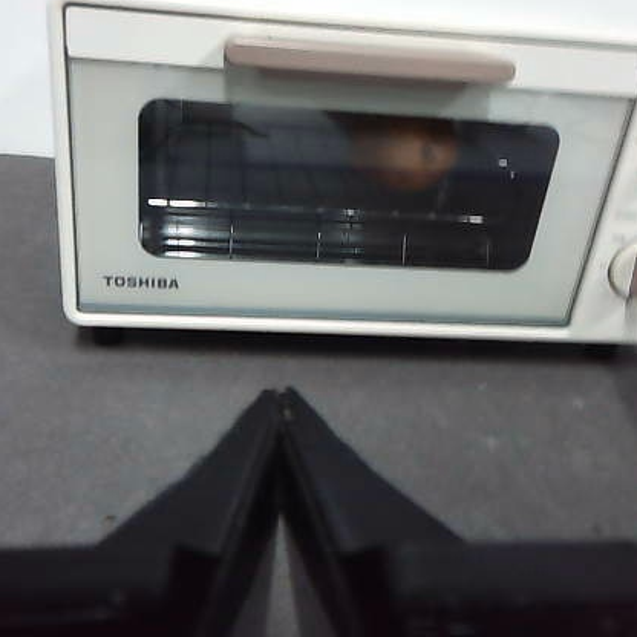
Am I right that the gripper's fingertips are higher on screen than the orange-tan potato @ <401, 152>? No.
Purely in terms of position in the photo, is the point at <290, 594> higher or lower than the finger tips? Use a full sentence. In the photo, the point at <290, 594> appears lower than the finger tips.
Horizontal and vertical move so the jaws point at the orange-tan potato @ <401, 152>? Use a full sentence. 6.4 centimetres to the right and 0.1 centimetres up should do it.
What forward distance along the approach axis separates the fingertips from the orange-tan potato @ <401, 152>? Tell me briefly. 26.0 centimetres or so.
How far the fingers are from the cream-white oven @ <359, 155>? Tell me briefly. About 26.2 centimetres.
